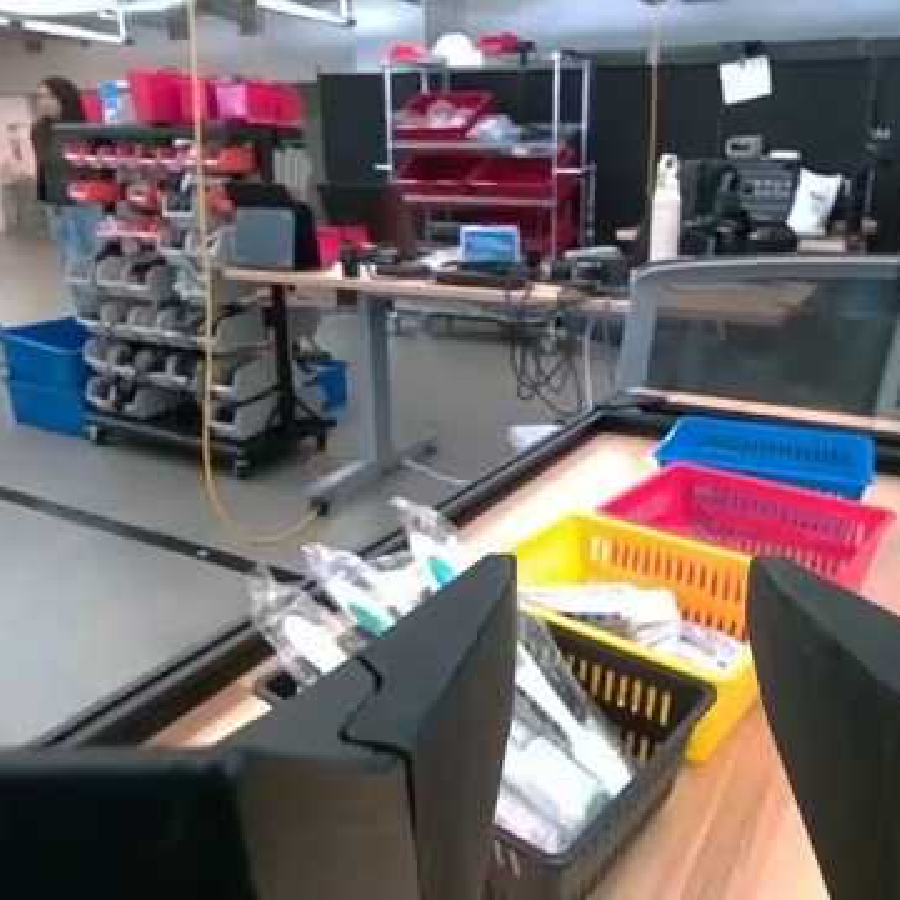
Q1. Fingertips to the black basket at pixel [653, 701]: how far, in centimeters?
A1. 24 cm.

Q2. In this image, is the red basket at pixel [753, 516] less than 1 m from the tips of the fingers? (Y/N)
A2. Y

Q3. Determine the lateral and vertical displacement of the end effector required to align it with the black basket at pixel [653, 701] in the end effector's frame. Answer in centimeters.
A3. Move 3 cm right and 16 cm down.

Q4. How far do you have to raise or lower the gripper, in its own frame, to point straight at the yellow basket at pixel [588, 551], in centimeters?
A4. You'd move 16 cm down.

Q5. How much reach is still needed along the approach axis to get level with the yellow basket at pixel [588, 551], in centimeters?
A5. 34 cm ahead.

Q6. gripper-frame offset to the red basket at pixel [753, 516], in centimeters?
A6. It's 11 cm right, 17 cm down and 40 cm forward.

